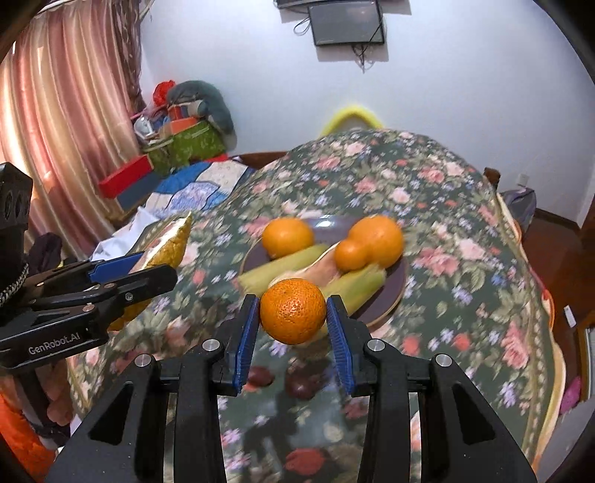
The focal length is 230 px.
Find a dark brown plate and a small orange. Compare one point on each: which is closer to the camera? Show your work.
Dark brown plate: at (331, 229), depth ≈ 31.9 cm
Small orange: at (352, 255), depth ≈ 21.4 cm
Compare the depths: 21.4 < 31.9
Closer: small orange
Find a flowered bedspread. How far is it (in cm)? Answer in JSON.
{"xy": [472, 304], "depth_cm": 19.7}
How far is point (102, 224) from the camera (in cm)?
119.3
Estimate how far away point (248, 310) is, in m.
0.103
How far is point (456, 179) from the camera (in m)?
0.399
